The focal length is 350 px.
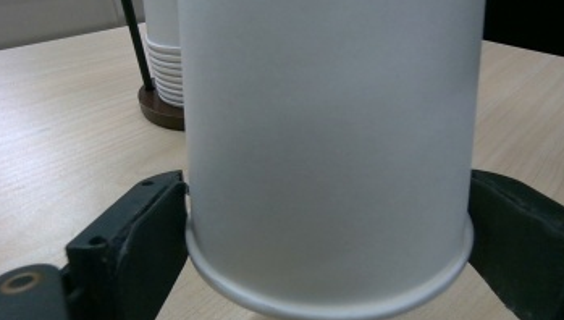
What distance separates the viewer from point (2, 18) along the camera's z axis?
4.371ft

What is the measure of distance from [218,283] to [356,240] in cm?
3.2

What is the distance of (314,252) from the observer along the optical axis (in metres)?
0.064

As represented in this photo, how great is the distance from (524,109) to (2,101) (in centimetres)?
43.8

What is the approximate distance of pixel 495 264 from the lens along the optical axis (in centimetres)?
8.0

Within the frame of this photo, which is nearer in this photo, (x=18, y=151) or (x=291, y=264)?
(x=291, y=264)

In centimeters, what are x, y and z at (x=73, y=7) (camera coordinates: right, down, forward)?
(-83.8, -61.5, 144.8)

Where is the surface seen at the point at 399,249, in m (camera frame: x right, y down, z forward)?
(0.022, 0.017, 0.065)

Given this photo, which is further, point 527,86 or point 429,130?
point 527,86

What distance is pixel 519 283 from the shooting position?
7.2 centimetres

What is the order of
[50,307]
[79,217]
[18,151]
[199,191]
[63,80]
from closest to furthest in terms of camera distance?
[50,307] < [199,191] < [79,217] < [18,151] < [63,80]

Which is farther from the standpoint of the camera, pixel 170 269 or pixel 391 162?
pixel 170 269

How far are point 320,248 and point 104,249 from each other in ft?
0.126

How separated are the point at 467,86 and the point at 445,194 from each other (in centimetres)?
2.1

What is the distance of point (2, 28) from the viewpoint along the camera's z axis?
1.343 m

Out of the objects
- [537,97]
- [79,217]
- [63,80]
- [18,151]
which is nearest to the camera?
[79,217]

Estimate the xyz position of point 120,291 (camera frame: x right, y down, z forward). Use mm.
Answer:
(-30, 24, 65)

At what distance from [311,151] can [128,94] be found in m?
0.296

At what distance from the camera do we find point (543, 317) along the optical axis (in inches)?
2.59

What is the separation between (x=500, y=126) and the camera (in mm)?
257

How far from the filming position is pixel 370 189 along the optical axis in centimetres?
6.0

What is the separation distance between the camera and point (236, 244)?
0.070 metres
